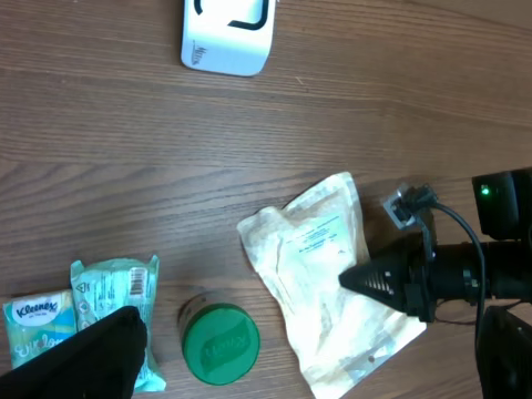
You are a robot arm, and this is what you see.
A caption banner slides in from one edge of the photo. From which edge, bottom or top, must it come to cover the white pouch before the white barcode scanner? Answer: bottom
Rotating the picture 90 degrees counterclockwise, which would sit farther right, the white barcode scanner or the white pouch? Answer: the white pouch
